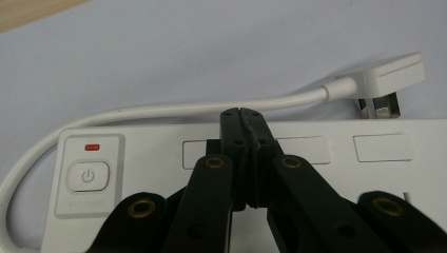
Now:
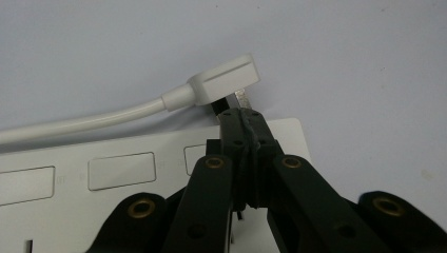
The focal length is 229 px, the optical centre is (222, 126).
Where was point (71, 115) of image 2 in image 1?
[224, 96]
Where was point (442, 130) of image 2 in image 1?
out of view
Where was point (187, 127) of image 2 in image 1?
[329, 118]
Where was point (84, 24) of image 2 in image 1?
[230, 13]
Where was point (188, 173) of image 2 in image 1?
[359, 160]
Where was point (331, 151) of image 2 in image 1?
out of view
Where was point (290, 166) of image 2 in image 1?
on the gripper
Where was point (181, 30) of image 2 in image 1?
[319, 24]
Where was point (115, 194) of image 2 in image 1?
hidden
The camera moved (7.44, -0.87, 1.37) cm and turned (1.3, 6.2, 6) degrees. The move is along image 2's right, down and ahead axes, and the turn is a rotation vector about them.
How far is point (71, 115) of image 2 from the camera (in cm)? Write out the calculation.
Match in image 1: (224, 96)
Lens distortion: small
Without the rotation = (224, 96) rotated by (-1.3, -6.2, -6) degrees = (196, 102)
Shift in x = 196 - 71 = 125 px
Pixels from centre = 196 - 222 = -26 px
Depth = (focal length * move right - pixels from centre * move ahead) / shift = (229 * 7.44 - (-26) * 1.37) / 125 = (1703.76 - (-35.62)) / 125 = 1739.38 / 125 = 13.9 cm
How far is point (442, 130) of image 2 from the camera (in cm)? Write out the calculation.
Match in image 1: out of view, so can't triangulate
Depth ~ 15.4 cm
